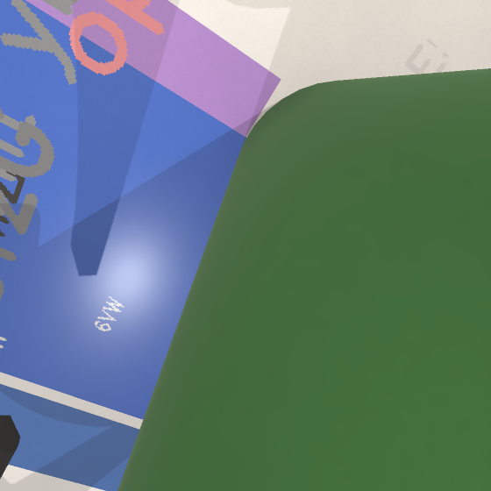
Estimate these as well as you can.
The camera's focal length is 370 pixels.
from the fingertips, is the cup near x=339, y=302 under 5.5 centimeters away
No.
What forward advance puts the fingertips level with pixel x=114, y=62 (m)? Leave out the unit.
0.040
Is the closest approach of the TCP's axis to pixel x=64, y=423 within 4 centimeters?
No.
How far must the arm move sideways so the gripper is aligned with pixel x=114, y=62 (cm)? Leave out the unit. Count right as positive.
-1.4
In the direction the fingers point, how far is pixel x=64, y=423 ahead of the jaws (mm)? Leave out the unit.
39
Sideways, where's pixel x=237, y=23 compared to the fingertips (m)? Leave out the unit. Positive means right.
0.017
